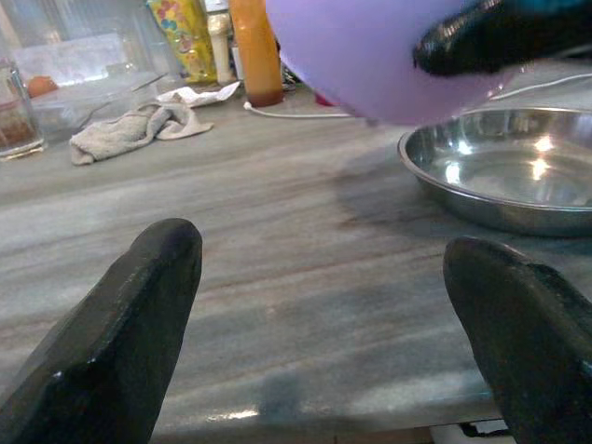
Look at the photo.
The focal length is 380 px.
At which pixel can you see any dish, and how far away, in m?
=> (x=501, y=175), 0.252 metres
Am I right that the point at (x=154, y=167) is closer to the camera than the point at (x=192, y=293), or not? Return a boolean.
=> false
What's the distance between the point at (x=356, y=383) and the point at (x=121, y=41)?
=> 0.698 metres
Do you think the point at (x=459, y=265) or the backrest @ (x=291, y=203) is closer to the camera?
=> not in view
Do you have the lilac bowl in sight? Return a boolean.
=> true
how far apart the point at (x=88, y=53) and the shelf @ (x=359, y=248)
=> not in view
